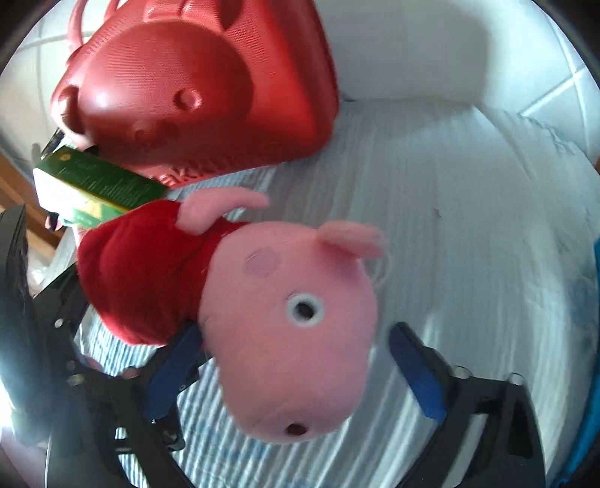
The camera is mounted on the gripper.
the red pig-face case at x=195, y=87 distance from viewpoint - 138 mm.
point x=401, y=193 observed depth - 155 mm.
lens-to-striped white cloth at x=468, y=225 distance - 128 mm.
